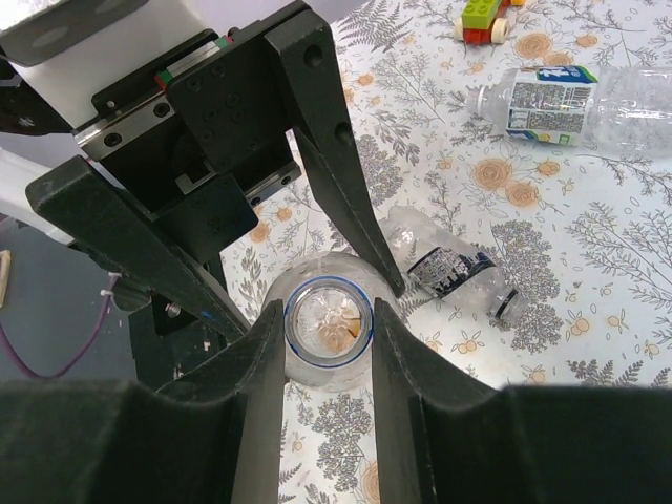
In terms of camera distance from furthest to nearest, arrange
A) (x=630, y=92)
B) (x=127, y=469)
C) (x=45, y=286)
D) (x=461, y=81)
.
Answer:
(x=45, y=286)
(x=461, y=81)
(x=630, y=92)
(x=127, y=469)

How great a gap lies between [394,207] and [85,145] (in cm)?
36.1

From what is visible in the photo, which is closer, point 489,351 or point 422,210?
point 489,351

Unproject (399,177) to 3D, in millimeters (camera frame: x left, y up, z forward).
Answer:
(-74, 92, 484)

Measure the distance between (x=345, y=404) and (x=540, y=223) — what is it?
261mm

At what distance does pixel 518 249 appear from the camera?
402mm

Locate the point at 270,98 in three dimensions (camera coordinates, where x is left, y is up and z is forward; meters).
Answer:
(0.026, 0.063, 0.164)

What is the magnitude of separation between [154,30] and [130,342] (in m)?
0.489

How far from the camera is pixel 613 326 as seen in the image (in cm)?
34.8

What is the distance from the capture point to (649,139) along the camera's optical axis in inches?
14.64

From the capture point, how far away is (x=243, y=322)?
0.587 ft

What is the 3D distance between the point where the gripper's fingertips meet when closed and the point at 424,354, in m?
0.059

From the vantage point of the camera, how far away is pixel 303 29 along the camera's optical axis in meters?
0.140

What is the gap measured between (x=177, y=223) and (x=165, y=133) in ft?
0.133

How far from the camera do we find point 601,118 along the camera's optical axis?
14.46 inches

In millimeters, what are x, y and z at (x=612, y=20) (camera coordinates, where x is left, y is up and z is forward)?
(-314, 268, 464)

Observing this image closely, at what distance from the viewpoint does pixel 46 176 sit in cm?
12.9

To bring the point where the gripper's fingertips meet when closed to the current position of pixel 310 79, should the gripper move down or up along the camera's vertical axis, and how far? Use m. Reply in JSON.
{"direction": "up", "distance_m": 0.083}

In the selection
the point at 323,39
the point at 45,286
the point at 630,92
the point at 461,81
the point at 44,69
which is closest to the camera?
the point at 44,69

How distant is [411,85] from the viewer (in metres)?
0.533

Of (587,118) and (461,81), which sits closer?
(587,118)

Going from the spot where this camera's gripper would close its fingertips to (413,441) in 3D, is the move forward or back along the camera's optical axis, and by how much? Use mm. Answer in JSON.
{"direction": "back", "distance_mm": 95}

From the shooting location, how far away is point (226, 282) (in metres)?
0.515

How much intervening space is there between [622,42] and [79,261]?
776mm

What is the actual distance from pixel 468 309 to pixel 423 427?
0.368 m

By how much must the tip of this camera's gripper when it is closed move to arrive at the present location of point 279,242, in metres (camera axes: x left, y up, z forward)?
(0.068, 0.037, 0.360)
